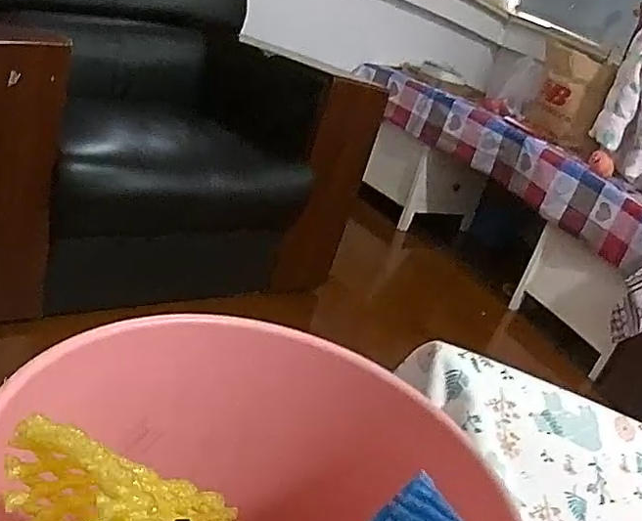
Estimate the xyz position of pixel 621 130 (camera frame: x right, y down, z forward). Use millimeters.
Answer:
(1023, -469, 1809)

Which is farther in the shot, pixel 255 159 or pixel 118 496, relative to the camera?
pixel 255 159

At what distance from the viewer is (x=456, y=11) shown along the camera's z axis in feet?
7.818

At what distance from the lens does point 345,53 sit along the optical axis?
7.143 ft

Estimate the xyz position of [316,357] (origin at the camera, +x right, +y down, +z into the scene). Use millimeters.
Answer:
(-2, 46, 290)

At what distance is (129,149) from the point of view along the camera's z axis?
1.046 metres

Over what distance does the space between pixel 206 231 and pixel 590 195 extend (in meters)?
1.154

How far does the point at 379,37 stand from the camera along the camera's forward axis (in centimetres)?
223.3

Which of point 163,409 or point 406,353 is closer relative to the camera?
point 163,409

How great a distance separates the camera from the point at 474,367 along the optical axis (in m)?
0.389

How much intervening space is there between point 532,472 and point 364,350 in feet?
3.451

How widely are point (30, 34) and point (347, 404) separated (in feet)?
2.800

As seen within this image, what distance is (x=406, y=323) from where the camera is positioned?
158.4cm

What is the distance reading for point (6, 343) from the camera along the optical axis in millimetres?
976

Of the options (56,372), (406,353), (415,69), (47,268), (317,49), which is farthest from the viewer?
(415,69)

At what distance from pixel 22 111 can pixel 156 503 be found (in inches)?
34.40

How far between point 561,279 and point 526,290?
0.141 metres

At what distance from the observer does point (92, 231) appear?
1014mm

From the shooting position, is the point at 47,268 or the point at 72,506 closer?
the point at 72,506

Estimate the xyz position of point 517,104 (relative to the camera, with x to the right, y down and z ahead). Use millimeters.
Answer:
(771, -610, 2179)

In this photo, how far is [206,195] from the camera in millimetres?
1122

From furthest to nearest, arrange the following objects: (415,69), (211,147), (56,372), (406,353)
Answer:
(415,69)
(406,353)
(211,147)
(56,372)

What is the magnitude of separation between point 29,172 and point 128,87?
0.547 meters
